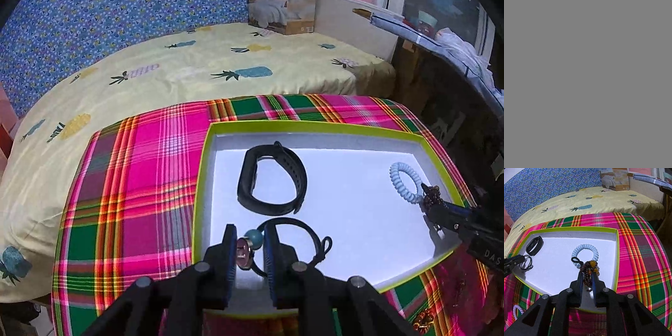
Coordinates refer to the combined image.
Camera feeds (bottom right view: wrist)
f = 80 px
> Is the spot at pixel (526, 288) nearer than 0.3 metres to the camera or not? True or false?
true
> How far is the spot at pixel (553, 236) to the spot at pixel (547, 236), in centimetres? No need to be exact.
2
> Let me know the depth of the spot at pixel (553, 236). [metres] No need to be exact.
0.21
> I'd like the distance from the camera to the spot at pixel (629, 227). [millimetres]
193
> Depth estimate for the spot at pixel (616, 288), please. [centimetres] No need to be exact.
9
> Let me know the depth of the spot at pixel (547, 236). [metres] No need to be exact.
0.21
